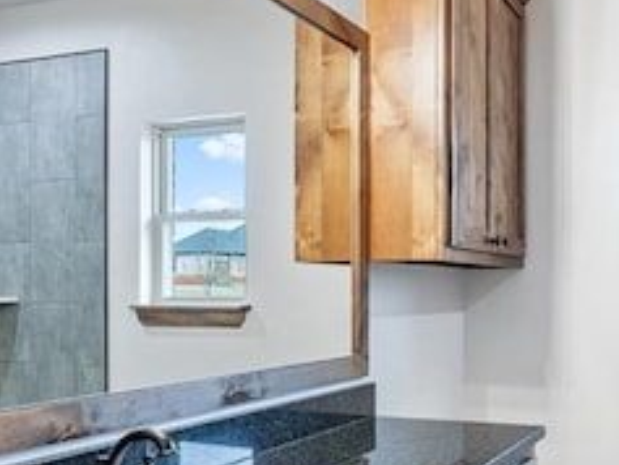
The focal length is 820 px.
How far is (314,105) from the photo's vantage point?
221 cm

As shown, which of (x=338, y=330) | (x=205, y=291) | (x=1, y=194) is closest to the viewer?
(x=1, y=194)

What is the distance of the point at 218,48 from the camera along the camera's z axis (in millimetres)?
1916

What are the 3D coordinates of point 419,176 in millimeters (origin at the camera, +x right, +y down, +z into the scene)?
(313, -154, 2303)

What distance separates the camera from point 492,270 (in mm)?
3049

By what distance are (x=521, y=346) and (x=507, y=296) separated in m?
0.20

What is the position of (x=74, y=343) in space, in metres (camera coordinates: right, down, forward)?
(-0.39, 0.20, 1.56)

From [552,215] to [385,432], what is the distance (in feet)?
4.00

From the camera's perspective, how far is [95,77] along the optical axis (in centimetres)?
165

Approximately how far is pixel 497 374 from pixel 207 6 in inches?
71.2

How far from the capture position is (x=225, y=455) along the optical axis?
185cm

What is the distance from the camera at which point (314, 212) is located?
2.19 metres

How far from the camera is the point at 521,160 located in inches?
118

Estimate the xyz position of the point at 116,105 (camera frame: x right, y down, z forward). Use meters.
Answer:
(-0.34, -0.23, 1.69)

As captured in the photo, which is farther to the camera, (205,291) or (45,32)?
(205,291)

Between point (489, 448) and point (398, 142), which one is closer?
point (489, 448)

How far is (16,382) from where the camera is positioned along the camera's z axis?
4.78ft

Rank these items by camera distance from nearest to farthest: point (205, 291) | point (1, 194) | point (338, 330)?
point (1, 194) → point (205, 291) → point (338, 330)

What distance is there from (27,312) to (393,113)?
1220 millimetres

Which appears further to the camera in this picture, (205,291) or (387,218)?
(387,218)

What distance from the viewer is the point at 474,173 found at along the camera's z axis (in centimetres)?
249

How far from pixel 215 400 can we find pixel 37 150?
0.64 meters

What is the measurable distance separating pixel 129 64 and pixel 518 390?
1943 mm
